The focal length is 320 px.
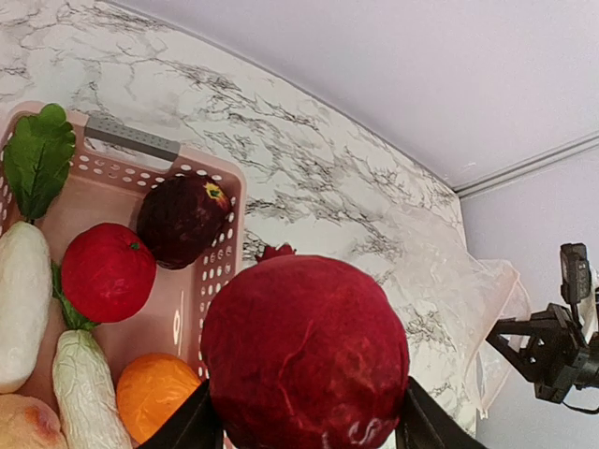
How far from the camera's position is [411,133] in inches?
24.82

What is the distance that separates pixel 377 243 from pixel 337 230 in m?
0.092

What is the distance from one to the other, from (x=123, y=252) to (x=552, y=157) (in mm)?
901

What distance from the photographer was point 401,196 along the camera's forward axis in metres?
0.597

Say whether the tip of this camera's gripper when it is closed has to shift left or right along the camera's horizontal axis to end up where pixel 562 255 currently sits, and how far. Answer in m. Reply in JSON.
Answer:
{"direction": "right", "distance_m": 0.244}

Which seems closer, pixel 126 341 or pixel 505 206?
pixel 126 341

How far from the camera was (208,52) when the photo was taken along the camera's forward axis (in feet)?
1.273

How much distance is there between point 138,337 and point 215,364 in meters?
0.221

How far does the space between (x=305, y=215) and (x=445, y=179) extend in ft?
1.798

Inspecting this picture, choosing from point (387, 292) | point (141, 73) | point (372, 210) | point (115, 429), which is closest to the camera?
point (115, 429)

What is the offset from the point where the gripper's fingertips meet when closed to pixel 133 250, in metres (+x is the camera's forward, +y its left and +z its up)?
(0.115, 0.127, 0.039)

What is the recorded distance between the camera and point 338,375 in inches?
2.62

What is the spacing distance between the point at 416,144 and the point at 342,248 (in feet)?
1.200

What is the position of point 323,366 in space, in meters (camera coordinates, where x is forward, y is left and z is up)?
(0.067, -0.004, -0.031)

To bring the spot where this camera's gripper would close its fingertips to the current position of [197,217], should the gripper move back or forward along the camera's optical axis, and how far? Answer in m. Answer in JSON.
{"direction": "forward", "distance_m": 0.143}

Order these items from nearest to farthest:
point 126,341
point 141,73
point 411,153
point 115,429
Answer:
1. point 115,429
2. point 126,341
3. point 141,73
4. point 411,153

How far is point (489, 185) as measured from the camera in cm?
77.2

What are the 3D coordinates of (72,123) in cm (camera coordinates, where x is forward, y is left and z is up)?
(18.0, 17.2, 7.9)

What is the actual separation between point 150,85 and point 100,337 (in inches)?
11.07

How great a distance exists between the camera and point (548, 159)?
63.5 centimetres

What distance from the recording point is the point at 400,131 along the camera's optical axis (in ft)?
2.057

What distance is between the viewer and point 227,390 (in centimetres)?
7.0

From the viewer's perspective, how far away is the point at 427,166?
0.745 metres

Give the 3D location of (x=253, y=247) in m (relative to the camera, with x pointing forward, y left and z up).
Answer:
(0.355, 0.059, -0.019)

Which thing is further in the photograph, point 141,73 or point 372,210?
point 372,210

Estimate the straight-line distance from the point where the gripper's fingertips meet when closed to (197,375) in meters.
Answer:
0.202

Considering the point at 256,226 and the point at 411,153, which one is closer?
the point at 256,226
